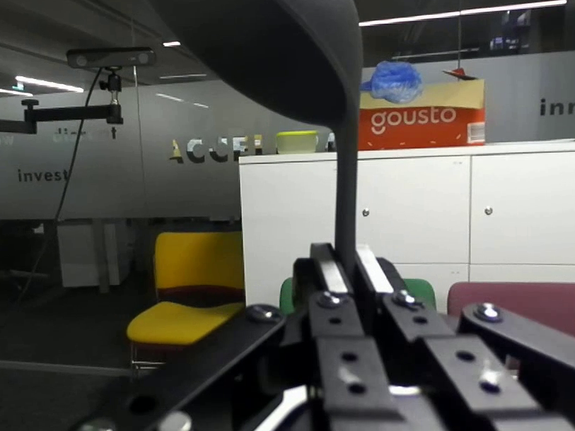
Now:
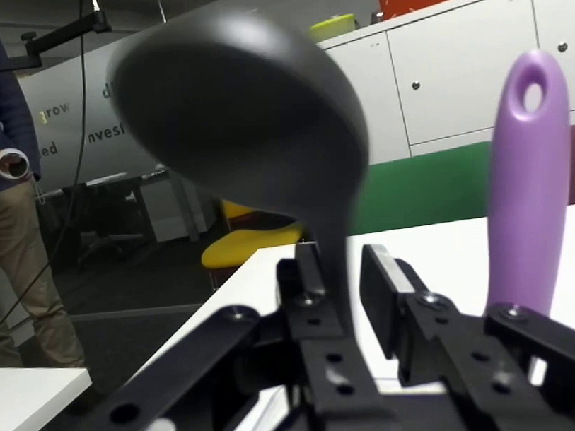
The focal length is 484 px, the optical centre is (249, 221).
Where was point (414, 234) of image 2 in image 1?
hidden
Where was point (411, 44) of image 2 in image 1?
[368, 176]
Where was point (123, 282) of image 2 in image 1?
[19, 327]
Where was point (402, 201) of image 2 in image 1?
hidden
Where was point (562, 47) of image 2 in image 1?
[488, 211]
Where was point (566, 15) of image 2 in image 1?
[495, 186]
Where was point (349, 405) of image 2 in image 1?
on the gripper
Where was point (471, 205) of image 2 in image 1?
hidden
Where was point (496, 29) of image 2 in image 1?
[439, 182]
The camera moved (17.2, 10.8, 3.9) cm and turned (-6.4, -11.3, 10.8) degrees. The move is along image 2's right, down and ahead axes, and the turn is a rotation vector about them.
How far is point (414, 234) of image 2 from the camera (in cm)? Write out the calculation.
Match in image 1: hidden, so can't triangulate
Depth by eye ≈ 84.7 cm
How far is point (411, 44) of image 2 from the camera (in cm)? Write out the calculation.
Match in image 1: (368, 176)
Lens distortion: small
With the camera's turn undone = (368, 176) rotated by (6.4, 11.3, -10.8) degrees = (462, 82)
Parallax in x = 462 - 411 = 51 px
Pixels from centre = 462 - 249 = 213 px
Depth = (focal length * move right - pixels from centre * move ahead) / parallax = (484 * 17.2 - 213 * 3.9) / 51 = (8324.8 - 830.7) / 51 = 7494.1 / 51 = 146.9 cm
